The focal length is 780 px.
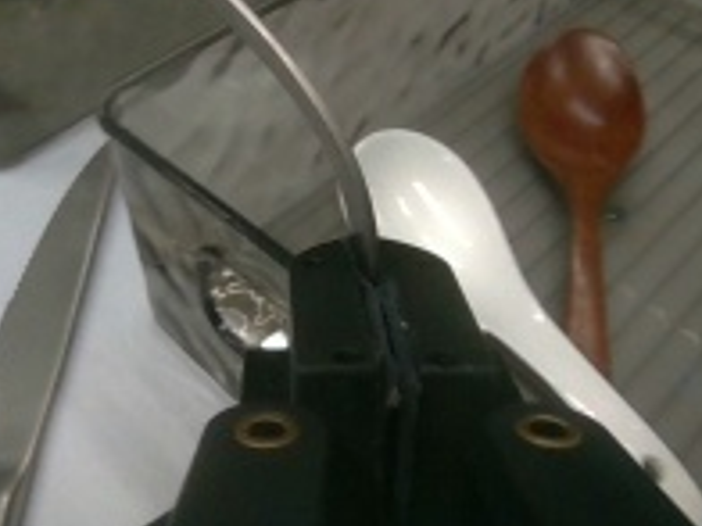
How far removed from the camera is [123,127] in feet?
0.522

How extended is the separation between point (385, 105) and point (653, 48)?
0.121 m

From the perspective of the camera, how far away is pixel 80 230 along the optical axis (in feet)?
0.759

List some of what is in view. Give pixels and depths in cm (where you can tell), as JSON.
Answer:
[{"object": "white spoon", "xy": [449, 205], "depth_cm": 22.8}, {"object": "red-brown wooden spoon", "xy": [582, 109], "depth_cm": 25.4}, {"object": "thin metal fork", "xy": [281, 55]}, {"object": "table knife", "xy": [37, 323], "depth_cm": 21.0}]

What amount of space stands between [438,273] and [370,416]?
0.087ft

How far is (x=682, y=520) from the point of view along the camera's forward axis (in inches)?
2.43

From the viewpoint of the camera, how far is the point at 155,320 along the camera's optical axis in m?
0.217

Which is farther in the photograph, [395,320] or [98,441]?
[98,441]

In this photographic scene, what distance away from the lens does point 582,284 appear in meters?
0.223

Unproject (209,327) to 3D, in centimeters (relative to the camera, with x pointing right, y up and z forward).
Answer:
(-3.4, -1.5, 18.4)

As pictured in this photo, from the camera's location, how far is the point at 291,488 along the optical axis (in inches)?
2.52

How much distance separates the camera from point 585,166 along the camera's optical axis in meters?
0.246

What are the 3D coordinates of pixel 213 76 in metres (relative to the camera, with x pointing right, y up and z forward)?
(-0.034, 0.045, 0.187)

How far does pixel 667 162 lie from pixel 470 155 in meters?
0.066

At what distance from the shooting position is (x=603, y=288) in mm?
225

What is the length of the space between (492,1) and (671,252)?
10.4 cm

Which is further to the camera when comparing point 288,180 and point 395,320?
point 288,180

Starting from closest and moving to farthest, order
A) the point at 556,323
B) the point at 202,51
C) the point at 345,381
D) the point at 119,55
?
the point at 345,381 < the point at 202,51 < the point at 556,323 < the point at 119,55
